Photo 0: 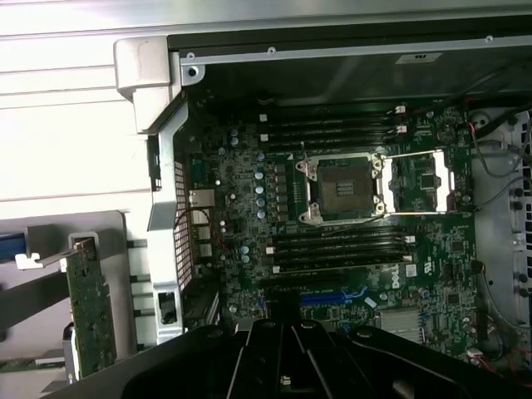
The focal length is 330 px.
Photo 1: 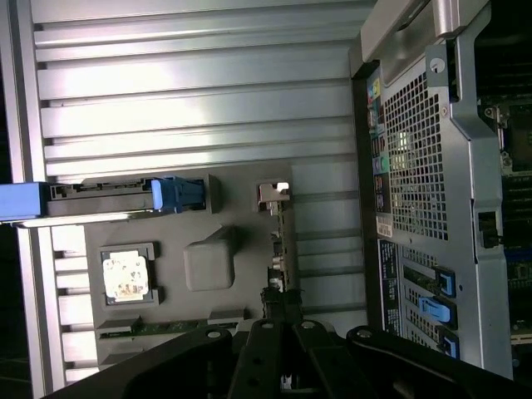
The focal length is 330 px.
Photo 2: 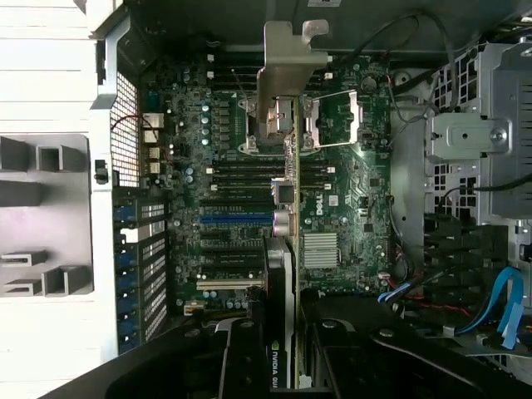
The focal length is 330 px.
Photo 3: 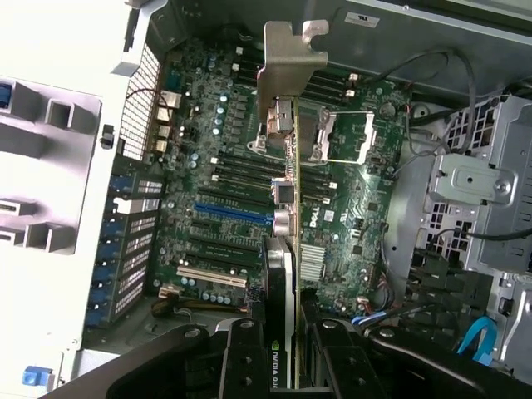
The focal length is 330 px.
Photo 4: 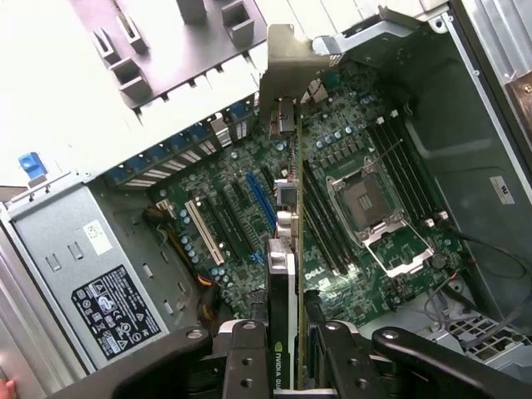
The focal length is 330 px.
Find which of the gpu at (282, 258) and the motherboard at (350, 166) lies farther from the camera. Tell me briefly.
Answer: That's the motherboard.
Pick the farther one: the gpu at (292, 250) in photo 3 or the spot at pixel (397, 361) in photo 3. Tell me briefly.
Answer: The gpu at (292, 250) in photo 3 is further away.
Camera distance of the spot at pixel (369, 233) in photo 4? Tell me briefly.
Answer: Close to 41.8 centimetres.
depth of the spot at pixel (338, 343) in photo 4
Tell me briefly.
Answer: It's roughly 9.6 centimetres from the lens.
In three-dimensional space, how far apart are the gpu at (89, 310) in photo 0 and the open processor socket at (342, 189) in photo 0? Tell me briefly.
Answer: The distance is about 27.9 centimetres.
